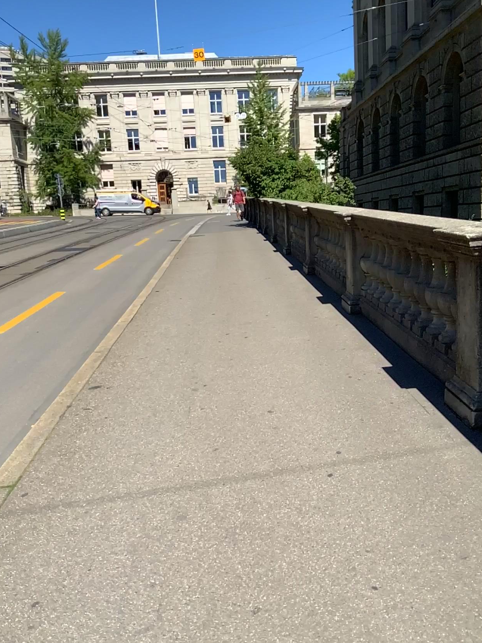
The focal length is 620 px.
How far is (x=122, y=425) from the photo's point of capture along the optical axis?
3.81m

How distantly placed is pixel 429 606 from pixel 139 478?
5.21ft

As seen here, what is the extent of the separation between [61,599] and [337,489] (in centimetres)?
125

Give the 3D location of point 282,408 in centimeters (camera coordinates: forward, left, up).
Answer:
(386, -26, -55)

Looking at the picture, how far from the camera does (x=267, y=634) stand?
1.95 m

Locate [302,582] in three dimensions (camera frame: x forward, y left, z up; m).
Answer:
(2.18, -0.22, -0.92)

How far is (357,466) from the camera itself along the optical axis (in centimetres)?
301

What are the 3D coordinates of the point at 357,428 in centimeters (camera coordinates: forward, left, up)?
(347, -66, -61)

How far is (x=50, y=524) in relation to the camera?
2737 mm

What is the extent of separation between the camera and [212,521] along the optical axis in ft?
8.69

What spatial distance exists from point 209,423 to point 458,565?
6.09 feet

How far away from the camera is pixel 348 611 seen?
201 cm

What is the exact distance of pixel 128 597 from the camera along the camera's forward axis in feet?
7.21

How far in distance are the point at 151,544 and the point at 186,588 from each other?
0.34 metres

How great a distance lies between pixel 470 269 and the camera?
3.26 m

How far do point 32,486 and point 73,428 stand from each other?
750mm

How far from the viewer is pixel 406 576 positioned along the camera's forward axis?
215cm
